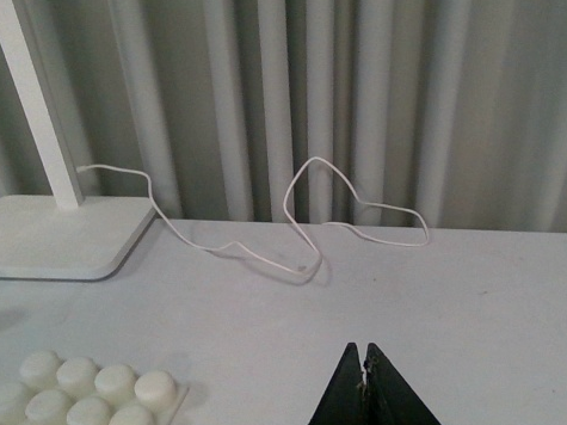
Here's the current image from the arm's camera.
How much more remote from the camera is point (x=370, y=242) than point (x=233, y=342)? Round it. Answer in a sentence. The extra depth of point (x=370, y=242) over point (x=233, y=342) is 13 cm.
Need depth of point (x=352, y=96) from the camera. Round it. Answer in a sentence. Relative to the camera, point (x=352, y=96) sits at a depth of 53 cm.
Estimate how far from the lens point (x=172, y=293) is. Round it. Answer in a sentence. The z-distance from the camera to point (x=172, y=293) is 46 cm.
